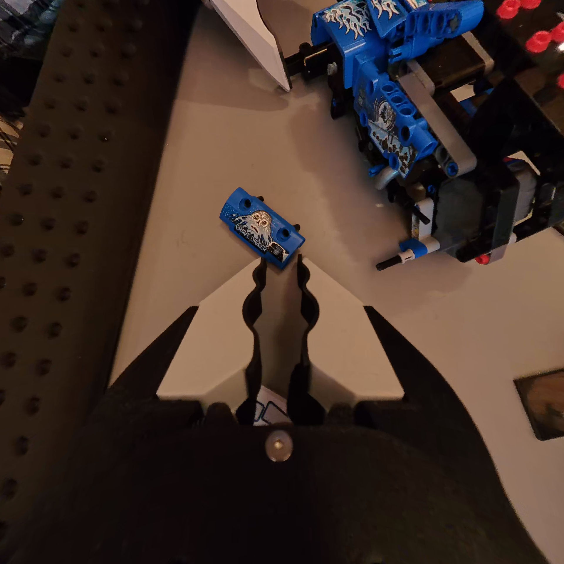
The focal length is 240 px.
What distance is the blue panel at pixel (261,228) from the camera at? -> I'd say 15.0 centimetres.
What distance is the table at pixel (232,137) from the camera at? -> I'd say 17.6 centimetres.
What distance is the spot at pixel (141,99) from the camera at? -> I'd say 16.6 centimetres.
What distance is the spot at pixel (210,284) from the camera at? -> I'd say 16.1 centimetres.
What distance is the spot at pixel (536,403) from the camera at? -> I'd say 13.4 centimetres.
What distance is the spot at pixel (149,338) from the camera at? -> I'd say 15.8 centimetres.
